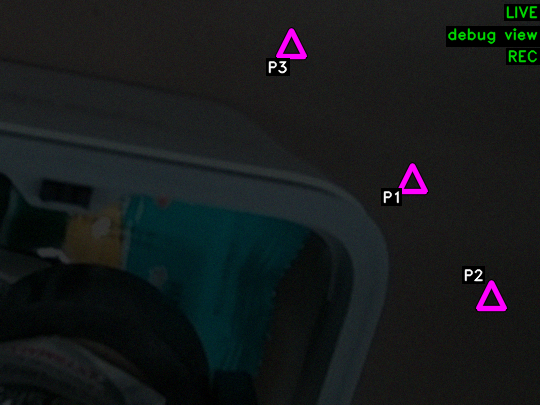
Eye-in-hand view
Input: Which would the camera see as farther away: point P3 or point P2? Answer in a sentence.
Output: The farther one is point P2.
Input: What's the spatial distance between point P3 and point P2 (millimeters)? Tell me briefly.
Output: Somewhere around 132 mm.
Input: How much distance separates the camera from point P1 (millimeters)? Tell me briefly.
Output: 309 mm or so.
